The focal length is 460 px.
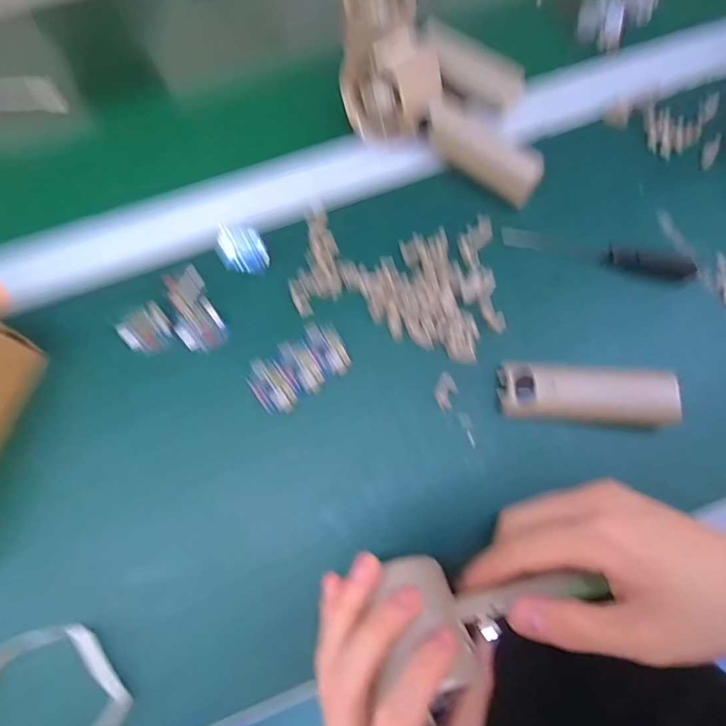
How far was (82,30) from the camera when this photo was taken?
3.962ft

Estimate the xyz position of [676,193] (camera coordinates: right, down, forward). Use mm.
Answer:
(247, -133, 352)

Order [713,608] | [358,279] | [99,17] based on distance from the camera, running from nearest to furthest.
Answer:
[713,608], [358,279], [99,17]

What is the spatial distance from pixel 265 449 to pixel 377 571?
17.5 cm

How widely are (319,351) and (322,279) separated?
0.055 meters

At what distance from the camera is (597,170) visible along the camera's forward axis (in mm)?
358

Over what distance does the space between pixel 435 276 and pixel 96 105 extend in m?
1.405

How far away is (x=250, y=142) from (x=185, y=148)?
19.9cm

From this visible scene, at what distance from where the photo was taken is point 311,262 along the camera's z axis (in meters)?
0.336

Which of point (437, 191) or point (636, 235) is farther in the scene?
point (437, 191)

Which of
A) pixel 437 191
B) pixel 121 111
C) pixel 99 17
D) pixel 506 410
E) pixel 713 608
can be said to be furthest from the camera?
pixel 121 111

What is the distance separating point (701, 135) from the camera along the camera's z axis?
0.349m

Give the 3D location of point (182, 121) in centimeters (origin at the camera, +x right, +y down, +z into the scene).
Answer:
(-54.4, -73.7, 142.5)

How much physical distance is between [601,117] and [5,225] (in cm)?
88.5

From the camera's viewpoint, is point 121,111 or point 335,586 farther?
point 121,111

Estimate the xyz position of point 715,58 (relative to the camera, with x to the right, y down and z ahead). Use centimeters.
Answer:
(29.4, -25.2, 37.2)

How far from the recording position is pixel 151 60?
4.285ft

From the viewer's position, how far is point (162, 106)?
138.4cm

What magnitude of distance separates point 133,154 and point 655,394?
156.7 cm

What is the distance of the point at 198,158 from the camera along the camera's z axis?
1.492 meters

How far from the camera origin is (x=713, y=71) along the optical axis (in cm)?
36.9

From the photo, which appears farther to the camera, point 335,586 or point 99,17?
point 99,17

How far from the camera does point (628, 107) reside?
1.190 feet
